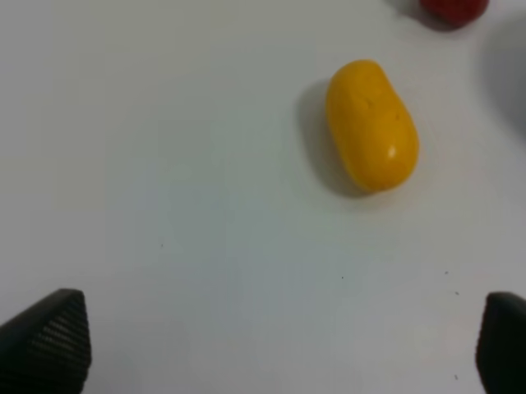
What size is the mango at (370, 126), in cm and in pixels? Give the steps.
Actual span ≈ 10.2 cm
Opposite edges: (346, 65), (395, 186)
Span in pixels = √((395 − 346)² + (186 − 65)²) = 131 px
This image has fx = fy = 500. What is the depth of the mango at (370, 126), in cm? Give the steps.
Depth = focal length × actual span ÷ span in pixels = 500 × 10.2 ÷ 131 = 38.9 cm
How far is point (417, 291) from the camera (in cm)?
35.8
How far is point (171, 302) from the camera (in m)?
0.35
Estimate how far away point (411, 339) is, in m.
0.34
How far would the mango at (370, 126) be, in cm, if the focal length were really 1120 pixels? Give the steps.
Depth = focal length × actual span ÷ span in pixels = 1120 × 10.2 ÷ 131 = 87.2 cm
